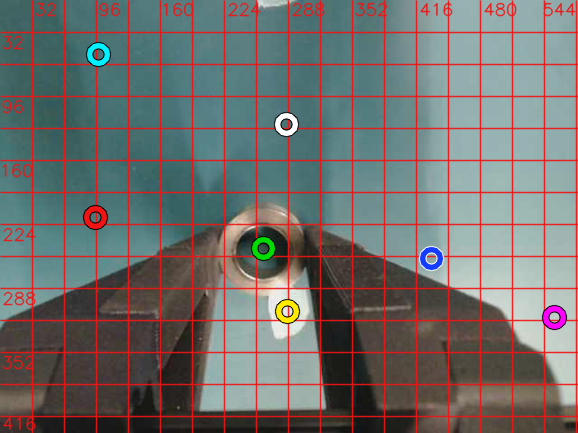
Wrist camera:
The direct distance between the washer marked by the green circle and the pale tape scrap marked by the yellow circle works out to 0.8 inches.
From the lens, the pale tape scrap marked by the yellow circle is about 6.3 inches away.
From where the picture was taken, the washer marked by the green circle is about 6.1 inches away.
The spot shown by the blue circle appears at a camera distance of 6.0 inches.
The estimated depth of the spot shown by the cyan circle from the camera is 5.7 inches.
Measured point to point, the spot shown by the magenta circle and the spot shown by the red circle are 5.0 inches apart.
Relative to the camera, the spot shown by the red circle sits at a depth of 6.1 inches.
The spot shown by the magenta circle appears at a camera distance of 6.2 inches.
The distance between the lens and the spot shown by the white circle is 5.8 inches.
